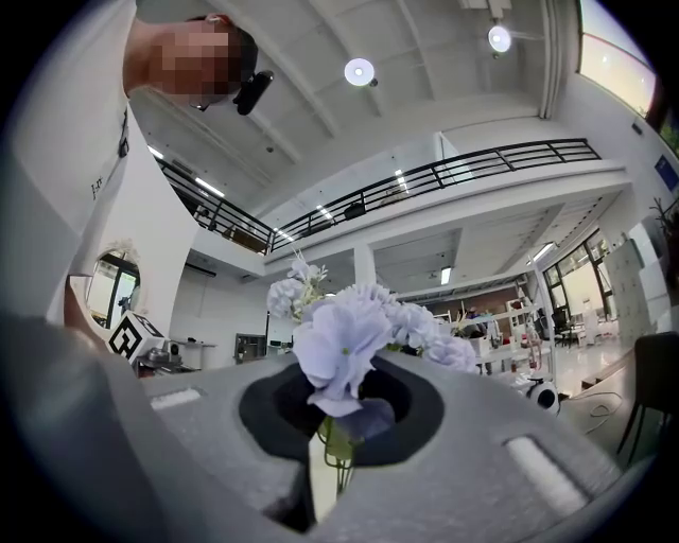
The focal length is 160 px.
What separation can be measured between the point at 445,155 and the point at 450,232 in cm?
225.1

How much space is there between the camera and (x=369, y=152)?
323.6 cm

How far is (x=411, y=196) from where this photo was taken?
90.59 inches

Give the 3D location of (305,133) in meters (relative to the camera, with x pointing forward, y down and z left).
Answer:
(3.697, -3.818, 1.121)

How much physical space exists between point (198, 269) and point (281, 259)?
178.4 cm

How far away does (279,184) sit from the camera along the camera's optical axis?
471.1 cm

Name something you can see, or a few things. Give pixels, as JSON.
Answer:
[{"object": "railed balcony", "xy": [424, 181]}, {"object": "stems", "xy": [337, 451]}]

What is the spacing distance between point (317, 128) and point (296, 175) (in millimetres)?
1480

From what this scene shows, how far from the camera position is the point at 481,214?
156.0 centimetres

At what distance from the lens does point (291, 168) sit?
180.76 inches

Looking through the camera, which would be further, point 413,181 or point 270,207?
point 270,207

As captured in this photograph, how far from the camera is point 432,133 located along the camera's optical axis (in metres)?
2.61

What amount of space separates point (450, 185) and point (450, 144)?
1.29m

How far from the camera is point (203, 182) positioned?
13.767 feet

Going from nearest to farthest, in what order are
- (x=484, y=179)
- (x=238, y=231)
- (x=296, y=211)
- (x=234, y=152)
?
(x=484, y=179), (x=238, y=231), (x=234, y=152), (x=296, y=211)

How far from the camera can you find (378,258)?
3106 mm

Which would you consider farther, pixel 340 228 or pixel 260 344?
pixel 260 344

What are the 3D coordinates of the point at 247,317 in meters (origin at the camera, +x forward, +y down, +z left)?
(3.909, 1.353, 2.645)
